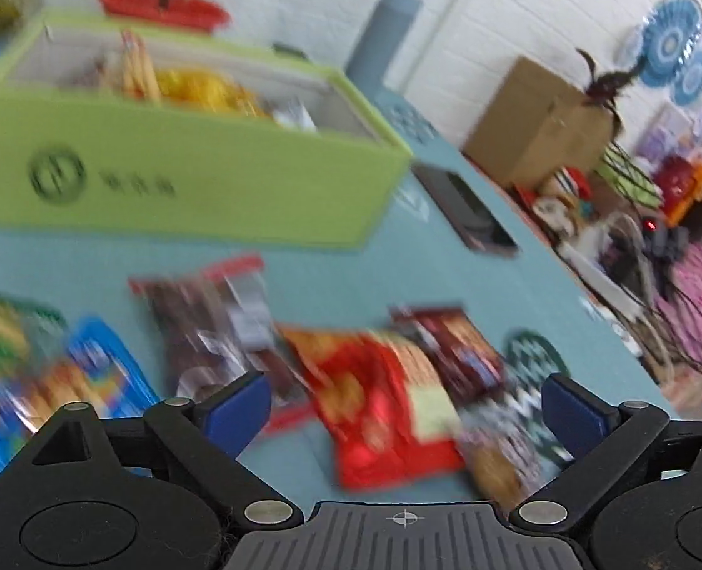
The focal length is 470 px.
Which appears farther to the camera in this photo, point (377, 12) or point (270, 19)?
point (270, 19)

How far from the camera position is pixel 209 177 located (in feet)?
0.88

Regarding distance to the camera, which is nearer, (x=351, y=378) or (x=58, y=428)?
(x=58, y=428)

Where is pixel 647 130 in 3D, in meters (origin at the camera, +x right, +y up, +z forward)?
(0.905, 0.478, 1.176)

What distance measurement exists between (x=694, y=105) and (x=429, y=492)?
160.8 cm

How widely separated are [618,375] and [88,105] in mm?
483

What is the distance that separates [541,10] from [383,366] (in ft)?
2.90

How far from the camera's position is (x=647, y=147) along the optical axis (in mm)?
1235

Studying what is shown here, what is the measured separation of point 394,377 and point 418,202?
28.7 cm

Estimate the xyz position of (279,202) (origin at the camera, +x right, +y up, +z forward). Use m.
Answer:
(-0.048, 0.054, 0.304)

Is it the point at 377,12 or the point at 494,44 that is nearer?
the point at 377,12

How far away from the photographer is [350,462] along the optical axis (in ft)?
0.69

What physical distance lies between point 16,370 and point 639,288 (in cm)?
91.4

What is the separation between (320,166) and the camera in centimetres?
29.2

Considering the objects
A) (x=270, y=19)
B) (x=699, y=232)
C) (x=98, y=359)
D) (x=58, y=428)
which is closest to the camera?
(x=58, y=428)

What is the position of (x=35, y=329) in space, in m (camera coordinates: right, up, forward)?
(-0.148, -0.022, 0.181)

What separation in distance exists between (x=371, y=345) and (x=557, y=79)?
0.78m

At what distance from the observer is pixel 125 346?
8.05 inches

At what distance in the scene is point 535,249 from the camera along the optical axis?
532 millimetres

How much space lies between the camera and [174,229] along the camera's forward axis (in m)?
0.29

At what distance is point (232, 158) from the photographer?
0.27 m

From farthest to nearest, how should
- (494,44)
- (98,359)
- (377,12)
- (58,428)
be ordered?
(494,44) > (377,12) > (98,359) > (58,428)

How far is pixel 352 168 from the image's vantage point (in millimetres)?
304
